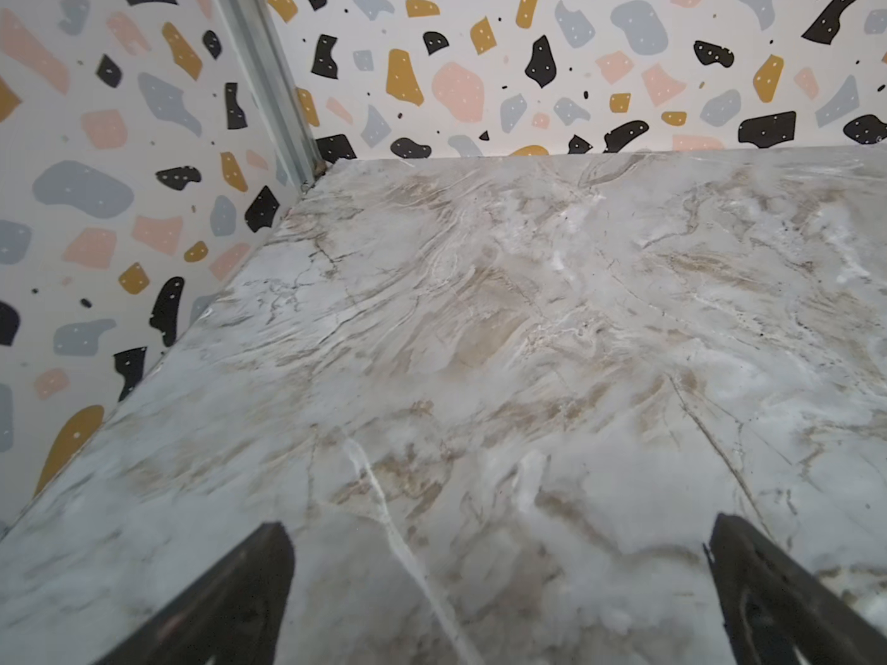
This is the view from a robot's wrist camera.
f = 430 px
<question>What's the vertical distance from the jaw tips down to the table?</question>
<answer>9.3 centimetres</answer>
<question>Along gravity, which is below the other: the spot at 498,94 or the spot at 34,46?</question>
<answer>the spot at 498,94</answer>
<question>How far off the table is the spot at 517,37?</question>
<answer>10.0 centimetres</answer>
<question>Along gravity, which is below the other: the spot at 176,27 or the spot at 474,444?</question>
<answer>the spot at 474,444</answer>
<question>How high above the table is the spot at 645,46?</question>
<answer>8.3 centimetres</answer>
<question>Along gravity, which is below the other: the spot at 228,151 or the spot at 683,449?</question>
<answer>the spot at 683,449</answer>
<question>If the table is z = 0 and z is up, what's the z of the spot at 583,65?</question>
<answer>7.1 centimetres</answer>
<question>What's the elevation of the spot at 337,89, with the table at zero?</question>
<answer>6.8 centimetres</answer>
